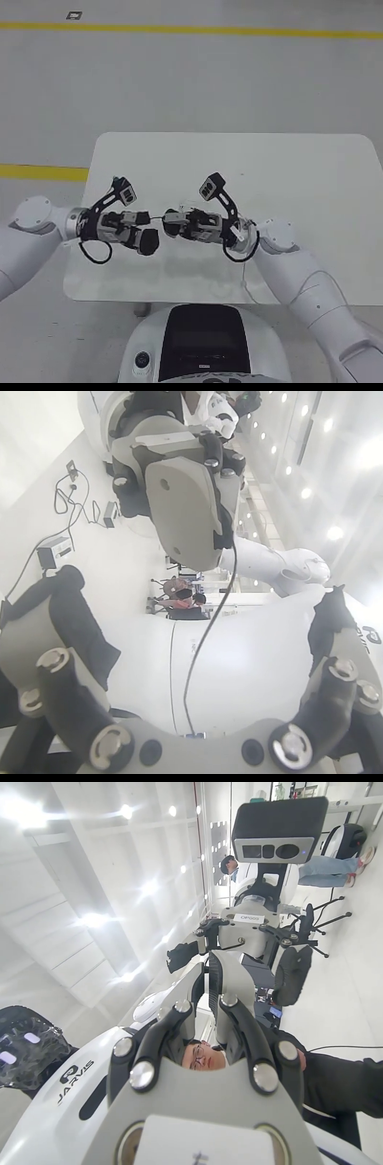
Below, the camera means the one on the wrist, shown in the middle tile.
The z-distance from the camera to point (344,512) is 4.33 meters.
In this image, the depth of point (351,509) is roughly 4.18 meters.
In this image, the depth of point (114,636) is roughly 0.45 meters.
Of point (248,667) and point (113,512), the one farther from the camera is point (113,512).
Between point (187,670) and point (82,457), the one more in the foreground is point (187,670).
